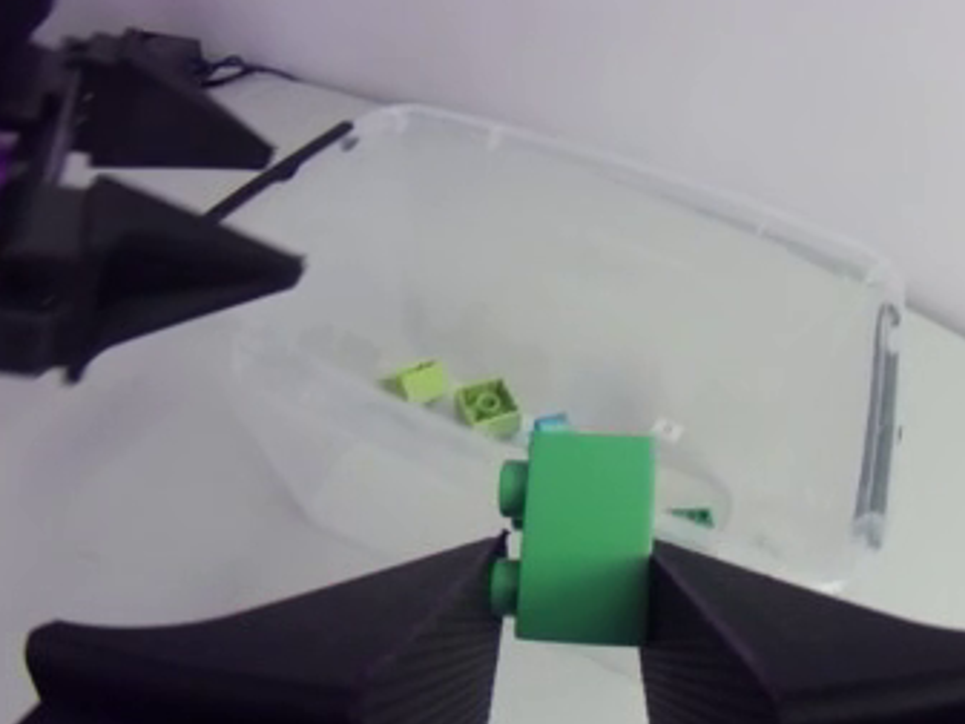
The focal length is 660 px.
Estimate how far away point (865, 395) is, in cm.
24.4
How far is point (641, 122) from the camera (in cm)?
59.3
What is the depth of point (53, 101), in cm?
13.9
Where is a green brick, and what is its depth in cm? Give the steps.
Pixel: (567, 590)
Opposite edges: (565, 642), (581, 435)
Size in the image = √((581 - 565)² + (642 - 435)²) = 208 px
Physical size ≈ 3.2 cm
Distance = focal length · physical size / size in the image = 660 · 3.2 / 208 = 10.2 cm
